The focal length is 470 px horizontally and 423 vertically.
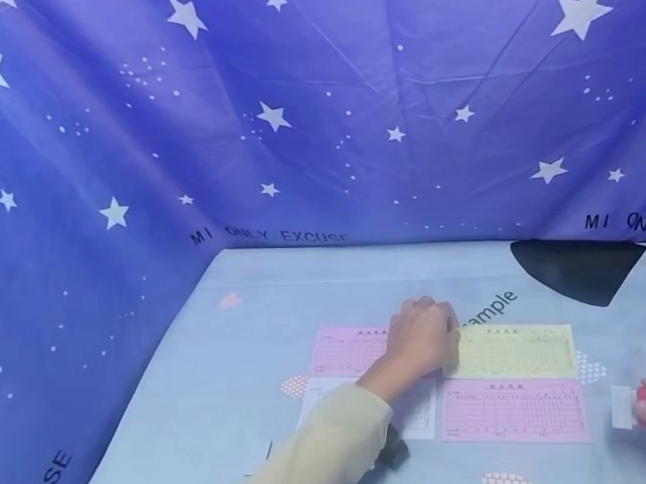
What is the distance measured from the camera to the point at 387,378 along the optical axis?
49.4 centimetres

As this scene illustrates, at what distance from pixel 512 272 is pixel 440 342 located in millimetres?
203

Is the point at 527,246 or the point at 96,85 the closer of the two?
the point at 96,85

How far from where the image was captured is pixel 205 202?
77.5 cm

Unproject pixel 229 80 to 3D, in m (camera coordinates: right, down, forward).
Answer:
(-0.103, -0.204, 0.584)

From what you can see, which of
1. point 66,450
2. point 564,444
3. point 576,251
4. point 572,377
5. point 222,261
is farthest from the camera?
point 222,261

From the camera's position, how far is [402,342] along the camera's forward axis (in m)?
0.525

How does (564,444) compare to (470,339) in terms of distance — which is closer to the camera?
(564,444)

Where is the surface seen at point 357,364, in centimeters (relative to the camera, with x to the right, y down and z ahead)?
(4.6, 18.1, 61.6)

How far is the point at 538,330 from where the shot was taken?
1.853 ft

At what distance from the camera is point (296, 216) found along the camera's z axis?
0.739 m

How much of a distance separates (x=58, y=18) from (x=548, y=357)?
67.4 cm

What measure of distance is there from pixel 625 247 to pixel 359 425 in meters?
0.486

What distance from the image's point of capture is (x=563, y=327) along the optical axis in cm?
55.8

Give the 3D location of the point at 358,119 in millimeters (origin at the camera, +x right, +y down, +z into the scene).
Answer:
(42, -152, 541)

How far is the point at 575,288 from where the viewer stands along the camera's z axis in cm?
59.7

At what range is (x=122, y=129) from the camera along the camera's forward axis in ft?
2.164

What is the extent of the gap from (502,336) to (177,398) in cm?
44.0

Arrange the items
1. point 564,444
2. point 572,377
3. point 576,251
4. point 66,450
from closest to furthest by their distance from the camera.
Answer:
point 564,444 < point 572,377 < point 66,450 < point 576,251

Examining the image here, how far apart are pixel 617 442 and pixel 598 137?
385 millimetres

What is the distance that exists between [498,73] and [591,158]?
190mm

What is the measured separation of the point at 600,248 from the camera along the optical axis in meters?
0.632
